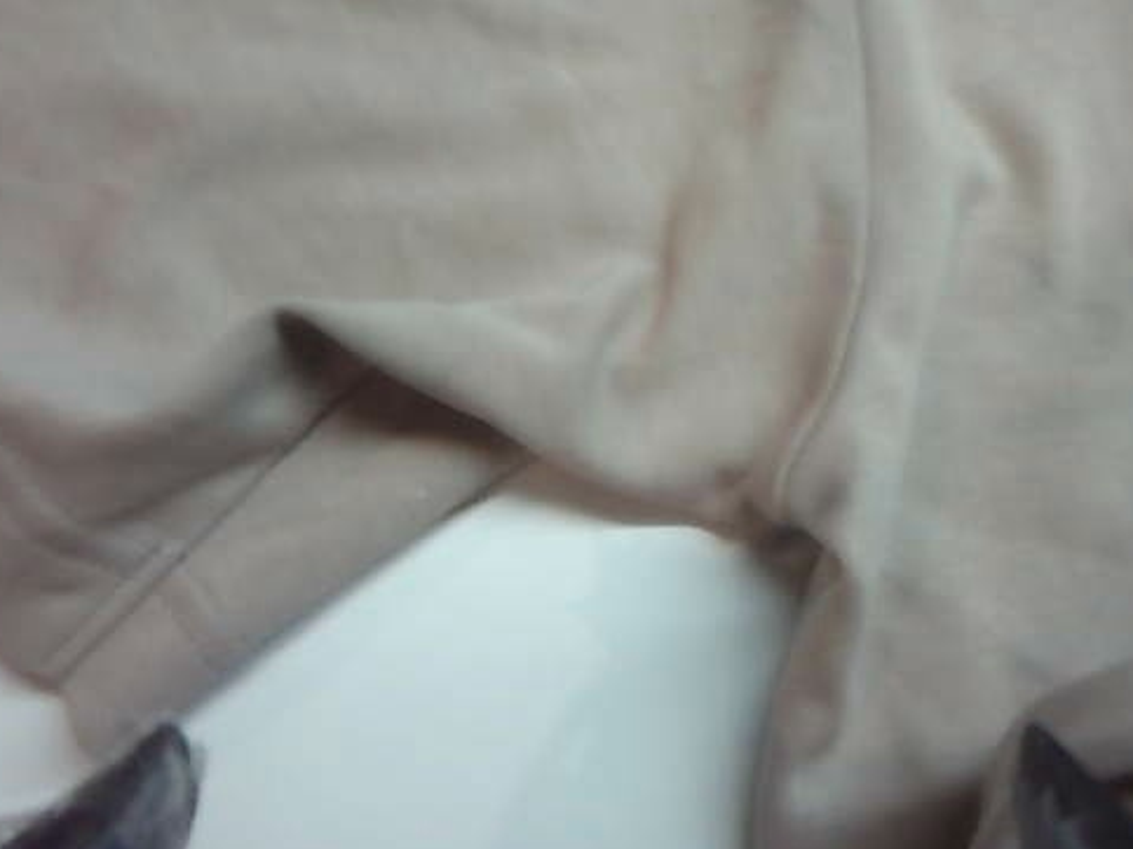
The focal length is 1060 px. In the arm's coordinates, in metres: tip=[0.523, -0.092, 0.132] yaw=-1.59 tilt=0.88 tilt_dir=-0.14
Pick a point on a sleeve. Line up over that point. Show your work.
Sleeve: pixel (186, 545)
Going straight down, the gripper lands at: (558, 750)
Gap right in the image ≈ -0.061 m
Gap up in the image ≈ 0.028 m
Image right, in the arm's axes = (cos(yaw), sin(yaw)) = (cos(-1.59), sin(-1.59)) = (-0.019, -1.000)
Image up, in the arm's axes = (-sin(yaw), cos(yaw)) = (1.000, -0.019)
Move = gap right × image right + gap up × image up = -0.061 × (-0.019, -1.000) + 0.028 × (1.000, -0.019) = (0.029, 0.060) m
Goal = tip + move = (0.523, -0.092) + (0.029, 0.060) = (0.552, -0.032) m
Distance to move = √(0.029² + 0.060²) = 0.067 m
Lined up before moving (within 0.02 m)? 0.067 ≥ 0.02, so no
